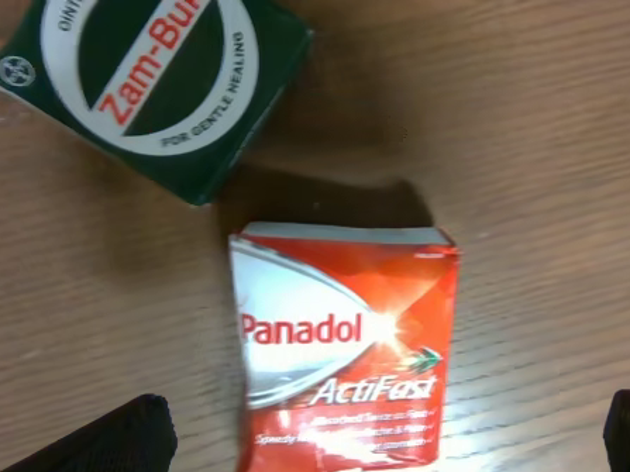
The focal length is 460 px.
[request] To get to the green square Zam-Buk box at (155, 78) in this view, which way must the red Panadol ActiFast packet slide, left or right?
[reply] left
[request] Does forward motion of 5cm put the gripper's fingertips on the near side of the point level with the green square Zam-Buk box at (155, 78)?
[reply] yes
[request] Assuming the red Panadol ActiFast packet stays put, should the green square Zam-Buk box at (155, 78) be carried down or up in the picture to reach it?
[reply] down
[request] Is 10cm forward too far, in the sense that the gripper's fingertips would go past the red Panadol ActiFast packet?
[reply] yes
